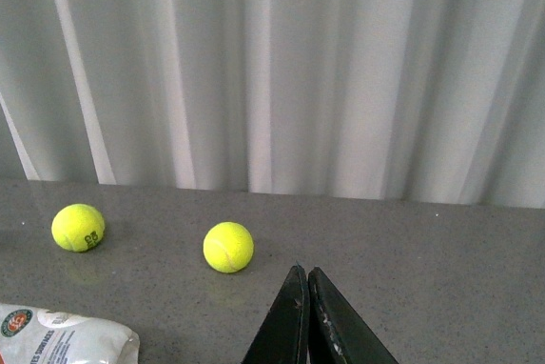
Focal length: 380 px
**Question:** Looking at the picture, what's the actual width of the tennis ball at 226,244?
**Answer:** Best guess: 0.066 meters.

